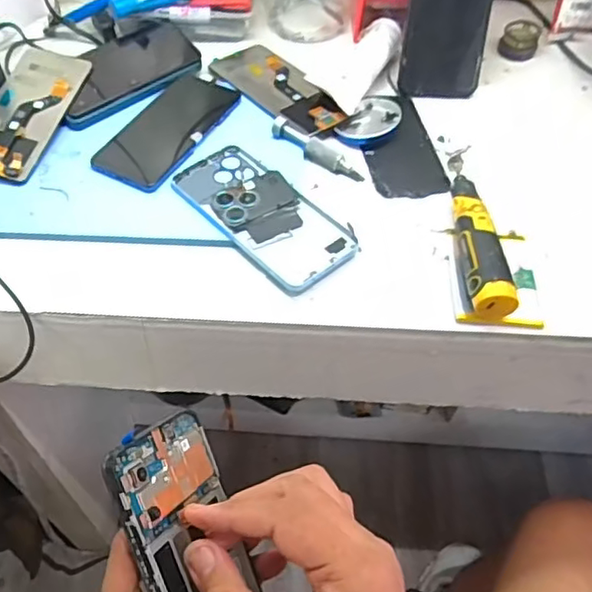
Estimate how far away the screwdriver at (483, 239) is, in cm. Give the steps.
Edge pixels: (454, 154), (497, 323)
Actual size across the view ≈ 14.0 cm
Size in the image = √((497 − 454)² + (323 − 154)²) = 174 px
Focal length ≈ 580 px
Distance from the camera = focal length × actual size ÷ size in the image = 580 × 14.0 ÷ 174 = 46.7 cm
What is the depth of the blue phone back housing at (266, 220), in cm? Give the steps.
Edge pixels: (204, 159), (331, 272)
Actual size across the view ≈ 14.6 cm
Size in the image = √((331 − 204)² + (272 − 159)²) = 170 px
Distance from the camera = focal length × actual size ÷ size in the image = 580 × 14.6 ÷ 170 = 49.8 cm
